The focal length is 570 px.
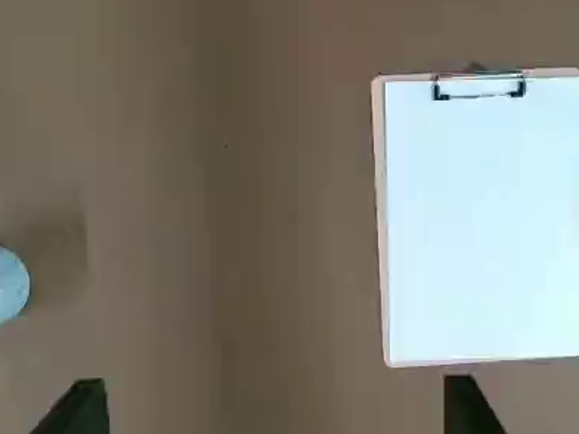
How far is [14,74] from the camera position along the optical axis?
1.944 ft

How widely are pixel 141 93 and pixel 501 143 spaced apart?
0.38 metres

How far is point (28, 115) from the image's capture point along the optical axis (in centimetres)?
59.7

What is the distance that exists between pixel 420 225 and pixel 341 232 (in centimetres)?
8.3

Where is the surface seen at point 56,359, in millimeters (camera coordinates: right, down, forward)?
(-247, 151, 627)

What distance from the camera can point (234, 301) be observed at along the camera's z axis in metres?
0.61

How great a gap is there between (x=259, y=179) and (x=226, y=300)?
0.13 metres

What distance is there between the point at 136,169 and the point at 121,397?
24.6 cm

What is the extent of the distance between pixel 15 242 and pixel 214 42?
0.30 metres

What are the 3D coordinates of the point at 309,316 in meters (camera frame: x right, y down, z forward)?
(0.022, 0.105, 0.615)

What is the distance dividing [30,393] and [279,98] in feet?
1.35

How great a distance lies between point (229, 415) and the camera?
0.63 m

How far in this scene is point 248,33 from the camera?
581 mm

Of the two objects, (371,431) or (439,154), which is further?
(371,431)

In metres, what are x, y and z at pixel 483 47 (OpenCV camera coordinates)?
(0.202, -0.176, 0.576)

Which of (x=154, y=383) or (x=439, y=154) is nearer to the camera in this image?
(x=439, y=154)

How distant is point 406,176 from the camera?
1.944 feet

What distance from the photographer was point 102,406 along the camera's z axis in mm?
144

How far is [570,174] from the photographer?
0.59 metres

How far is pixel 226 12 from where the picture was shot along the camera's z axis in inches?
22.81
